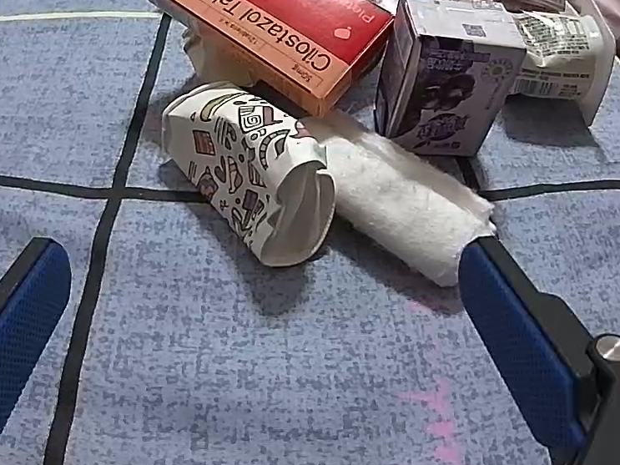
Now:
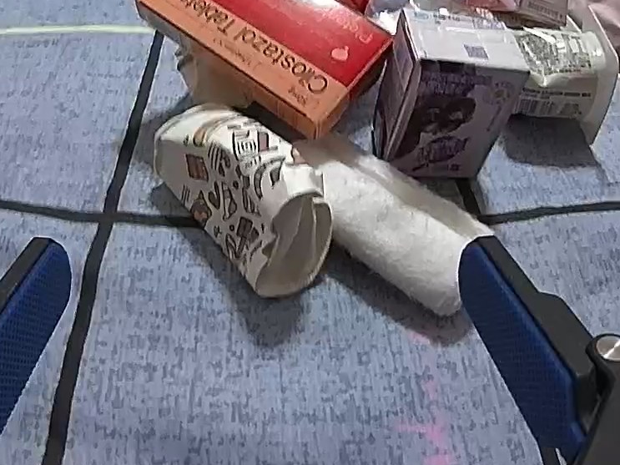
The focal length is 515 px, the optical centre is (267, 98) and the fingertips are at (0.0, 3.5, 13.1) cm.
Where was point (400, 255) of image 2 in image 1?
[403, 226]
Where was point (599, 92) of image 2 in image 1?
[597, 73]
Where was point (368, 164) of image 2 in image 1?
[371, 141]
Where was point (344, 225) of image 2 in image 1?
[347, 198]
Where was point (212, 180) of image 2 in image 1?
[219, 154]
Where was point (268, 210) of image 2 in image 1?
[273, 181]
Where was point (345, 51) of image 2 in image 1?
[347, 30]
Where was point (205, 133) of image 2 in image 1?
[212, 109]
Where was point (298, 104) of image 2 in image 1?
[302, 81]
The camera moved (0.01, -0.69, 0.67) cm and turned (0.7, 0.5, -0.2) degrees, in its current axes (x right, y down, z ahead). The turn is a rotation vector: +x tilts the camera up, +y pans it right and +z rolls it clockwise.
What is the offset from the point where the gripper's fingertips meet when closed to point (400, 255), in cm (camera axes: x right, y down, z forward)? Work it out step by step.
Match in image 1: (403, 226)
Lens distortion: too large to triangulate
Depth ≈ 17.8 cm
Right of the camera ≈ 4.9 cm
Down from the camera ≈ 5.7 cm
From the fingertips = (right, down, depth) - fingertips = (4.9, 5.7, 17.8) - (0.0, 3.5, 13.1) = (4.9, 2.2, 4.7) cm
Between the fingers? no
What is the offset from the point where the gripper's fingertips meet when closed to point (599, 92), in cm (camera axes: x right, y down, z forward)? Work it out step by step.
Match in image 1: (597, 73)
Lens distortion: too large to triangulate
Depth ≈ 23.5 cm
Right of the camera ≈ 17.9 cm
Down from the camera ≈ -0.3 cm
From the fingertips = (right, down, depth) - fingertips = (17.9, -0.3, 23.5) - (0.0, 3.5, 13.1) = (17.9, -3.8, 10.4) cm
Between the fingers? no
